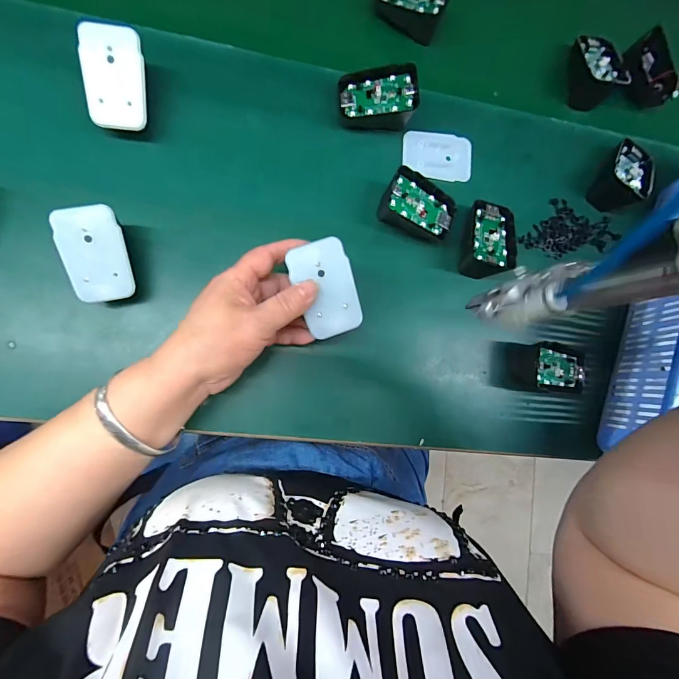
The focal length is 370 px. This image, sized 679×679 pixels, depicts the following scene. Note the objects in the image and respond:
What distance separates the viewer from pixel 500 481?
41.90 inches

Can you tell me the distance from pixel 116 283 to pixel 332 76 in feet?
0.904

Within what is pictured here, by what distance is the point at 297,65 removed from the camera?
1.132ft

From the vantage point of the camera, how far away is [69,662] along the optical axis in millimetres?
157

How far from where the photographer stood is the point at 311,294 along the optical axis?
262 mm

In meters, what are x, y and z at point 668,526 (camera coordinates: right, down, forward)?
(0.165, 0.094, 0.184)

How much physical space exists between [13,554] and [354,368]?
267mm

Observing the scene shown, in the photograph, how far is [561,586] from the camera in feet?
0.776

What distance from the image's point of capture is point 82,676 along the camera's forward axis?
0.153 metres

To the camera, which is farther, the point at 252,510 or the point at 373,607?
the point at 252,510

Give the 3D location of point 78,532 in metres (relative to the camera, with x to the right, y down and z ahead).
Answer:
(-0.178, 0.132, 0.251)

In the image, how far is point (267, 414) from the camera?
0.335 metres

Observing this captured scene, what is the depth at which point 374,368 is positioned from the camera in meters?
0.350

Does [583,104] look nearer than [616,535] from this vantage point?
No

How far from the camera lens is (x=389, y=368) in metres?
0.349

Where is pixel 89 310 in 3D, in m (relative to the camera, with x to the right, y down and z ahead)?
(-0.209, -0.024, 0.306)

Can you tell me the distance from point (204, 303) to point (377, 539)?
0.619 ft

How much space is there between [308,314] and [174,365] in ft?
0.322

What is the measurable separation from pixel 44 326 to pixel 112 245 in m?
0.093

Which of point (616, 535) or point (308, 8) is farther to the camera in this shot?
point (308, 8)

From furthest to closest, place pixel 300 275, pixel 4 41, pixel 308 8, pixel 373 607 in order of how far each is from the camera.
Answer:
1. pixel 308 8
2. pixel 4 41
3. pixel 300 275
4. pixel 373 607

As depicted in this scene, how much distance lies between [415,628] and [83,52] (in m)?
0.443

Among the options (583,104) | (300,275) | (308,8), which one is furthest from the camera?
(308,8)
